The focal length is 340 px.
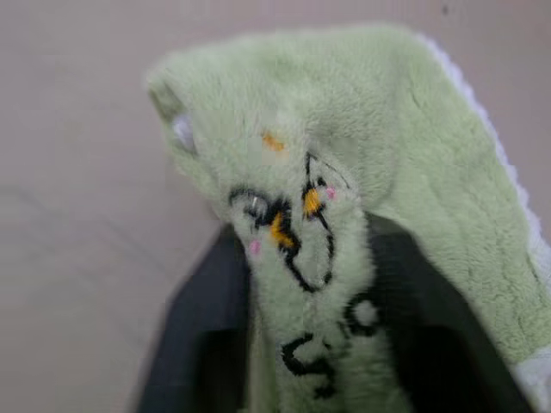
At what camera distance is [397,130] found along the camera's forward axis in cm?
10.5

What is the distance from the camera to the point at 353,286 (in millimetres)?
69

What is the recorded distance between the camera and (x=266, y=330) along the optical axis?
0.228 feet

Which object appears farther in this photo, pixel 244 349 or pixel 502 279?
pixel 502 279

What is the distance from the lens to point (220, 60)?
0.09 meters

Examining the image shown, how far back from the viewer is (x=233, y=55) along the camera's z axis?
0.09 m

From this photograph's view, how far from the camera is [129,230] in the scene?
104mm

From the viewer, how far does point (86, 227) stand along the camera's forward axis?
101mm

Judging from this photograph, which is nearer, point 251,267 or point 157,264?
point 251,267

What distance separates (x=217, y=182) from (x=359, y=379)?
51mm

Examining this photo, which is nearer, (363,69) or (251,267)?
(251,267)

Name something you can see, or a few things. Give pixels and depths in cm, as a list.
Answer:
- towel [344, 164]: 9.5 cm

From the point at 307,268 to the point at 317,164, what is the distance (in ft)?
0.09

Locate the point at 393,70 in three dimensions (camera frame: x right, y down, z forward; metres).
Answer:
(0.040, -0.044, 0.110)

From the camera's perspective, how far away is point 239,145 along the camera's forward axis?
0.08m

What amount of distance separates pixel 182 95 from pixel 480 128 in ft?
0.32

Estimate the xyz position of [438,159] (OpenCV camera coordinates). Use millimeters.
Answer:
(52, -15, 107)

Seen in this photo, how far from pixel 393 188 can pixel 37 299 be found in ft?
0.34
